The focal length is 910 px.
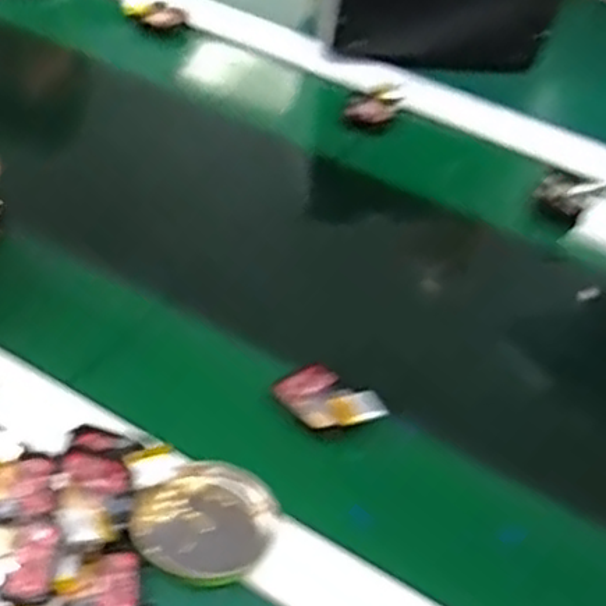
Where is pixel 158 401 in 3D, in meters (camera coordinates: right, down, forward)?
(-0.080, 0.055, 0.491)

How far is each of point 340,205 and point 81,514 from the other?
1.749ft

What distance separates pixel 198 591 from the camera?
15.28 inches

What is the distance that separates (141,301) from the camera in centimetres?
55.5

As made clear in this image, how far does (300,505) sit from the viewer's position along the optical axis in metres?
0.469

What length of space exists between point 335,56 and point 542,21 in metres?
0.165

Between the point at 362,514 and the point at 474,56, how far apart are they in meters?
0.475

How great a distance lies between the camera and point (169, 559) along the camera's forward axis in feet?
1.316

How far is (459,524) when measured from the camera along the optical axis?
1.488ft

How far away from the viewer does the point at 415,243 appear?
98.8cm

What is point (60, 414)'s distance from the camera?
45.8cm

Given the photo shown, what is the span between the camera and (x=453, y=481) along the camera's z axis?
0.463 m

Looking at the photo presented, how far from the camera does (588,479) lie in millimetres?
1157

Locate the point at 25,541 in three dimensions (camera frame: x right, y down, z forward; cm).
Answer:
(-12.0, 10.3, 37.2)

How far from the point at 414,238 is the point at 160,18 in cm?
34.1

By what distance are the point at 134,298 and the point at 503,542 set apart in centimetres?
26.1

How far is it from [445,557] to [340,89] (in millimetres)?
428

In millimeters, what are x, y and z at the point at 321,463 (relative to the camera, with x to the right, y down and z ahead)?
(9, 87, 482)
